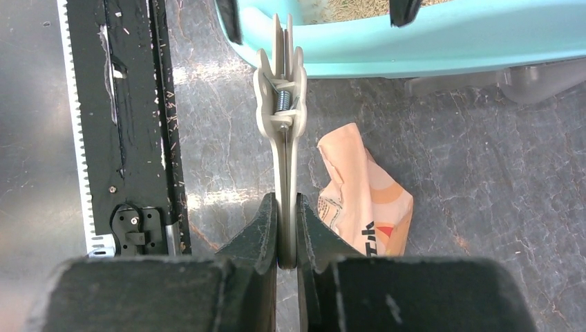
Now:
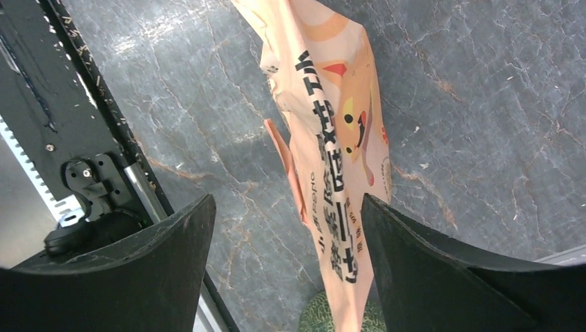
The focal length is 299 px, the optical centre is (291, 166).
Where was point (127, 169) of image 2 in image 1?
[168, 226]
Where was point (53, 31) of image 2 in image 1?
[157, 102]
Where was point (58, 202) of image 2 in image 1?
[96, 236]
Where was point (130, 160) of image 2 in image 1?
[174, 219]
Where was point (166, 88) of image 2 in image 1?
[228, 172]
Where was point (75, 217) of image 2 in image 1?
[104, 253]
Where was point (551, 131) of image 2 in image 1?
[546, 309]
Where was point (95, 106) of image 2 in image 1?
[163, 167]
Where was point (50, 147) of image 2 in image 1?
[113, 189]
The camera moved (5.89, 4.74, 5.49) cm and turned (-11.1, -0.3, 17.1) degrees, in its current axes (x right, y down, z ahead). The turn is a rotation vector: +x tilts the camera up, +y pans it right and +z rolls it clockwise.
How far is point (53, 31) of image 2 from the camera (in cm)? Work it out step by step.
In image 1: (157, 102)
Lens distortion: small
Without the rotation = (157, 102) rotated by (11.1, 0.3, -17.1) degrees = (130, 85)
Shift in x = 130 - 53 = 77 px
Pixels from centre = 130 - 291 = -161 px
Depth = (focal length * move right - pixels from centre * move ahead) / shift = (299 * 5.89 - (-161) * 5.49) / 77 = (1761.11 - (-883.89)) / 77 = 2645 / 77 = 34.4 cm
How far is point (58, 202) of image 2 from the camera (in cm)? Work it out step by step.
In image 1: (96, 236)
Lens distortion: small
Without the rotation = (96, 236) rotated by (11.1, 0.3, -17.1) degrees = (126, 229)
Shift in x = 126 - 58 = 68 px
Pixels from centre = 126 - 291 = -165 px
Depth = (focal length * move right - pixels from centre * move ahead) / shift = (299 * 5.89 - (-165) * 5.49) / 68 = (1761.11 - (-905.85)) / 68 = 2666.96 / 68 = 39.2 cm
